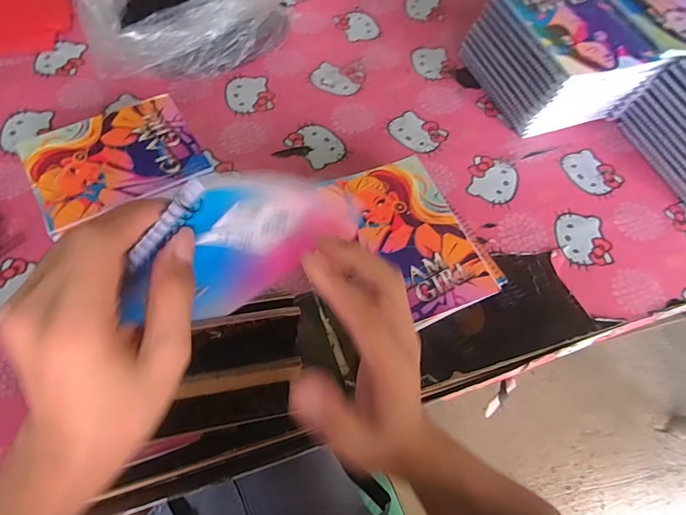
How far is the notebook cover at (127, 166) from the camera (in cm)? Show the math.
Edges: (34, 197), (191, 134)
Physical span ~ 20.5 cm
Apparent span = sqrt((191 - 34)**2 + (197 - 134)**2) = 169 px
Focal length ~ 430 px
Distance from the camera = focal length * physical span / apparent span = 430 * 20.5 / 169 = 52.2 cm
